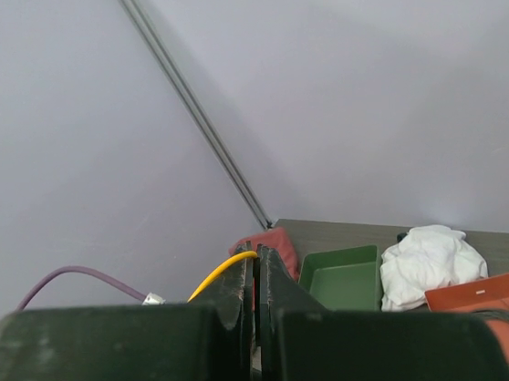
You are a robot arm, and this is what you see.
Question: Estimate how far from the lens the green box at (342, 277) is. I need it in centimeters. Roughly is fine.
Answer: 85

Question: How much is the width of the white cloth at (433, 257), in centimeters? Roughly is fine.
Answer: 19

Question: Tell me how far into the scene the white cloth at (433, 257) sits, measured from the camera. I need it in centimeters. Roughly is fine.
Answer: 69

